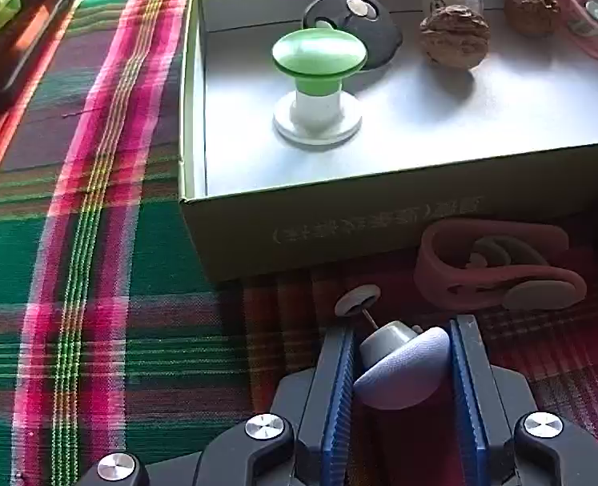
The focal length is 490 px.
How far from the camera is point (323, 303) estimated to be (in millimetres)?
143

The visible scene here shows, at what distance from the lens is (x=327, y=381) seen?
96mm

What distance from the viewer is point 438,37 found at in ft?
0.604

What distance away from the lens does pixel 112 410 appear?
12.7 cm

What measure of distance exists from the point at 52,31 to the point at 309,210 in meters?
0.228

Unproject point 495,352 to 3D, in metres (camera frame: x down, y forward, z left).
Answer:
(0.032, 0.128, -0.054)

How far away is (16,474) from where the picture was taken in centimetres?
11.5

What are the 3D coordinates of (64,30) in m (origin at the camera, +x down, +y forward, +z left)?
(-0.118, 0.249, 0.144)

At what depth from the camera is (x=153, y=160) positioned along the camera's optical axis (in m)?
0.180

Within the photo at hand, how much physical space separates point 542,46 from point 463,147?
3.82 inches

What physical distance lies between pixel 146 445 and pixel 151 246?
2.53 inches

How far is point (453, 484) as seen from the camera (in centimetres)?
10.9

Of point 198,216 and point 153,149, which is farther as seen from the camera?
point 153,149

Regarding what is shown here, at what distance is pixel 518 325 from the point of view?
0.133 meters

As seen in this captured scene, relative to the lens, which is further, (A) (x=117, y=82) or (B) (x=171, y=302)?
(A) (x=117, y=82)

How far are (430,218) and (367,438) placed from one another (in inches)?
2.49

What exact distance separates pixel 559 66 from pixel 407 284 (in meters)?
0.148

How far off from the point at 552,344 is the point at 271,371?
0.264ft

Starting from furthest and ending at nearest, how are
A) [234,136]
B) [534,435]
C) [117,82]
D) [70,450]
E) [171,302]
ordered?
[117,82] → [234,136] → [171,302] → [70,450] → [534,435]

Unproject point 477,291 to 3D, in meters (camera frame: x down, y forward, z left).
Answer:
(0.014, 0.126, -0.047)

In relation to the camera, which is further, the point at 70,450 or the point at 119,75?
the point at 119,75

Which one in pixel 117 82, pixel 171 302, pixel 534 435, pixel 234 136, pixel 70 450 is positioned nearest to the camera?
pixel 534 435

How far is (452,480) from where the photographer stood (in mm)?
109
